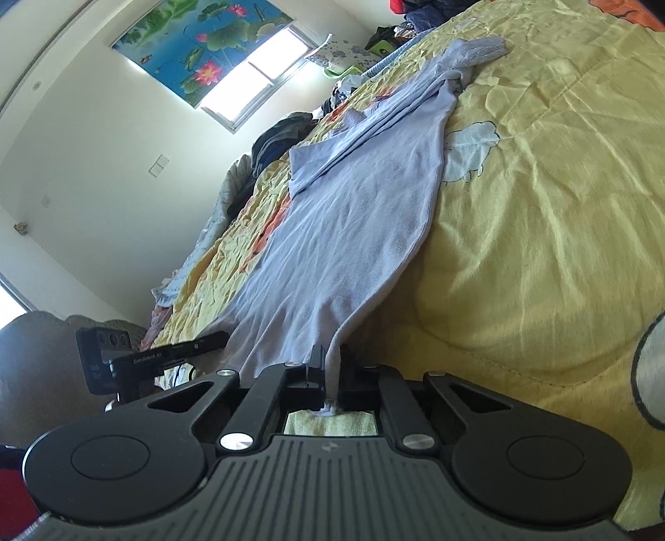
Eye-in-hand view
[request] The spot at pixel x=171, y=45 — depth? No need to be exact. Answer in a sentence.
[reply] The range from the camera to the spot at pixel x=171, y=45 is 1.8 m.
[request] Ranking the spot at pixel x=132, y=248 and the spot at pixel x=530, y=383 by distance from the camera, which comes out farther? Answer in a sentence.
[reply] Seen from the camera, of the spot at pixel x=132, y=248 and the spot at pixel x=530, y=383 the further one is the spot at pixel x=132, y=248.
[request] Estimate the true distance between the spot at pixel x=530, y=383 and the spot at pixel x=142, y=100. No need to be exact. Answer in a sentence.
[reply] The distance from the spot at pixel x=530, y=383 to the spot at pixel x=142, y=100 is 2.8 m.
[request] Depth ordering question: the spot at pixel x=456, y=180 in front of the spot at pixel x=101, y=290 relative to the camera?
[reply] yes
